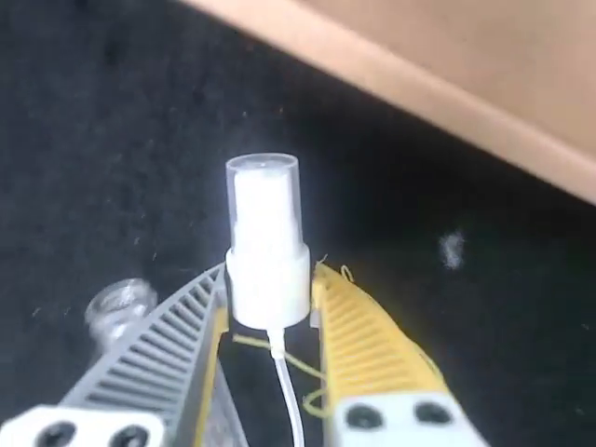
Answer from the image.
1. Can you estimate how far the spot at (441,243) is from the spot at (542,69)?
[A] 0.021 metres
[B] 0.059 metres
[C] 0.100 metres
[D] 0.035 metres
B
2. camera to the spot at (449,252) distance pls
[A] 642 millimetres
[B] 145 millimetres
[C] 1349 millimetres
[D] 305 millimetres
B
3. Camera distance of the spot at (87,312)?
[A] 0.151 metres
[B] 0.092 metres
A
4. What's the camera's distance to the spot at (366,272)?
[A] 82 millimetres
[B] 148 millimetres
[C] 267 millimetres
B
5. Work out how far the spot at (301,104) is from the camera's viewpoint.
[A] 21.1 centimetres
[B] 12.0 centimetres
B
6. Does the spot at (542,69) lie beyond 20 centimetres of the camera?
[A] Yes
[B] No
B
